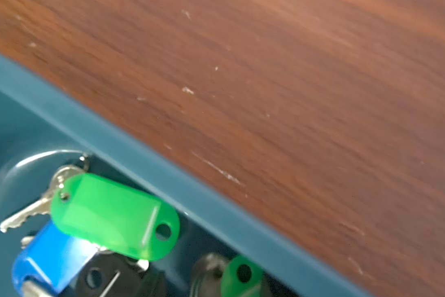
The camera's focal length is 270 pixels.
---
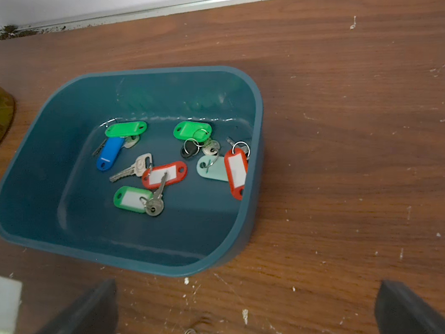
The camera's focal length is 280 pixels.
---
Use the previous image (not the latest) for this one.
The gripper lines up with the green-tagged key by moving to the left.
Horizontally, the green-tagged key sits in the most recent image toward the left.
